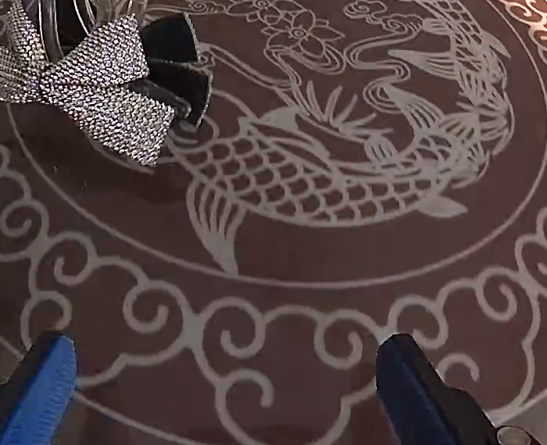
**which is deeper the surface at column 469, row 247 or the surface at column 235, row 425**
the surface at column 469, row 247

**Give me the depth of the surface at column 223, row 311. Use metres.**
0.149 m

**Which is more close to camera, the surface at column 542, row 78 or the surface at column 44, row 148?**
the surface at column 44, row 148

